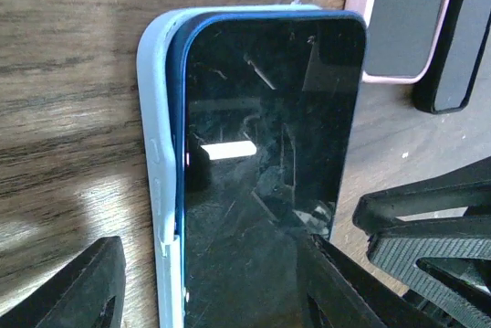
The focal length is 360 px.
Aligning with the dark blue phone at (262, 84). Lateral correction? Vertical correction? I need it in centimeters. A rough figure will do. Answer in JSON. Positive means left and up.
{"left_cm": -1, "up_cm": 4}

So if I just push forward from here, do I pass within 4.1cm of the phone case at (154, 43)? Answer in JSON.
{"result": false}

